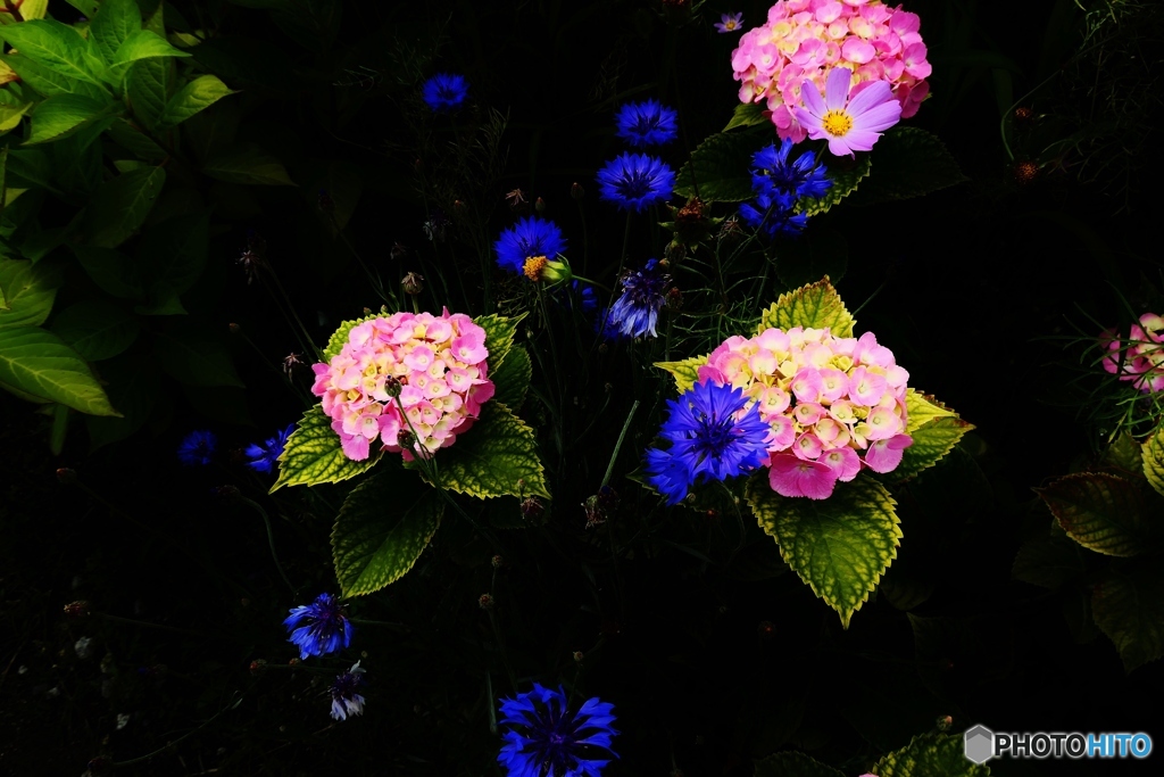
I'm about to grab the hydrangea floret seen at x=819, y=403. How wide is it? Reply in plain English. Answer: Probably around 0.12 m.
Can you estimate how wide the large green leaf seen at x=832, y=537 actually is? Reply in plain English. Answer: 0.07 m
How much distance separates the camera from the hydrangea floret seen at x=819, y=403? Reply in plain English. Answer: 0.57 m from the camera.
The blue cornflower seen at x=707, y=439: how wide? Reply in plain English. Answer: 0.05 m wide.
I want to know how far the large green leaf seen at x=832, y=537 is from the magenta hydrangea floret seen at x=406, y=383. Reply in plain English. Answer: I'd say 0.29 m.
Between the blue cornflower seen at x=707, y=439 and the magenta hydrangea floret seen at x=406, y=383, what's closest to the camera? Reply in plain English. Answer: The blue cornflower is in front.
